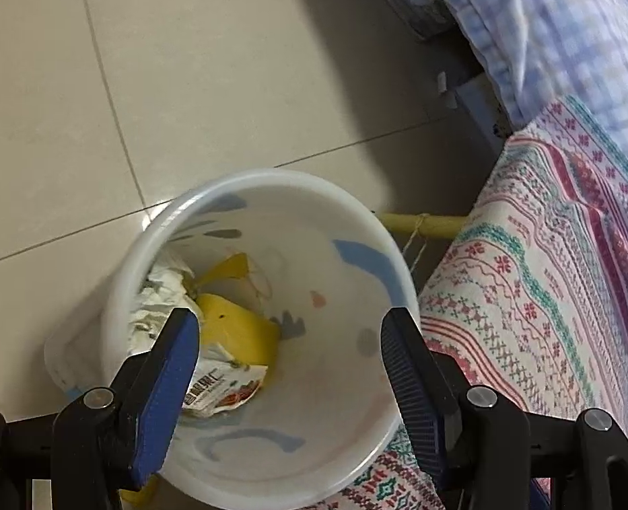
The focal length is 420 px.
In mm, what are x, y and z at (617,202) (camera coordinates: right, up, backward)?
(362, 51, -392)

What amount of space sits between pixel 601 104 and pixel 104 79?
0.656 meters

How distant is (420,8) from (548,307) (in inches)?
27.84

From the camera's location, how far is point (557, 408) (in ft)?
1.061

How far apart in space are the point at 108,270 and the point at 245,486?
327 millimetres

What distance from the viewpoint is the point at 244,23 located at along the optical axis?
1.896ft

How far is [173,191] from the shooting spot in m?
0.489

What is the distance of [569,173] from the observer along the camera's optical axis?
39.5cm

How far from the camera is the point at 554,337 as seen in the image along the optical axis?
1.077ft

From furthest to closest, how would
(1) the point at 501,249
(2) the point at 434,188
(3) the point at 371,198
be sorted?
1. (2) the point at 434,188
2. (3) the point at 371,198
3. (1) the point at 501,249

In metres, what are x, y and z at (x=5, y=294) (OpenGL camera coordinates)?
(-0.338, -0.053, -0.363)

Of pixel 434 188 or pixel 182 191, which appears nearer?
pixel 182 191

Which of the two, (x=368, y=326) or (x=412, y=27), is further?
(x=412, y=27)

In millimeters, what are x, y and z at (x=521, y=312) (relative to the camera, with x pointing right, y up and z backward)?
(173, -51, -313)

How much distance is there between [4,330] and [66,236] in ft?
0.438

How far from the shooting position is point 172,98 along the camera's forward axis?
501mm

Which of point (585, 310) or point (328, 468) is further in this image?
point (585, 310)

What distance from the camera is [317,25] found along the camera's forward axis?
660mm

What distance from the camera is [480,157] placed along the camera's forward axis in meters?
0.863

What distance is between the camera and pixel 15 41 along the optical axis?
383 millimetres

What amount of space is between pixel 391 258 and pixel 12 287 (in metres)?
0.399

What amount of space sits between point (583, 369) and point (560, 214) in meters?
0.170

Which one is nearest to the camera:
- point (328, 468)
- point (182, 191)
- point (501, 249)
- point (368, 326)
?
point (328, 468)
